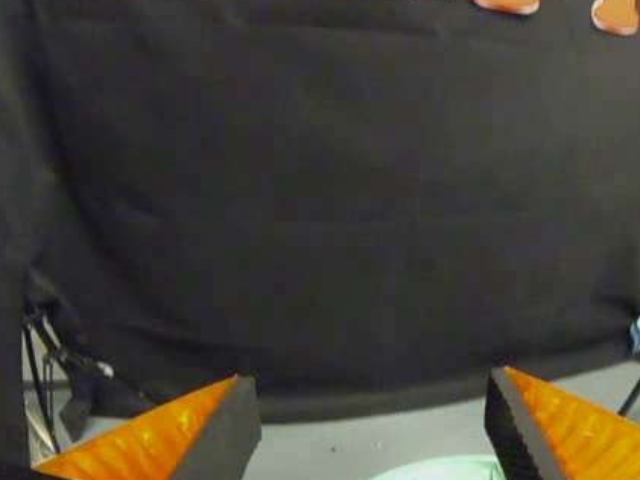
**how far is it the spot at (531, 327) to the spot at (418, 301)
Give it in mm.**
353 mm

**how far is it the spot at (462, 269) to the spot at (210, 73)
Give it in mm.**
649 mm

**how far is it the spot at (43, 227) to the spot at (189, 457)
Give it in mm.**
830 mm

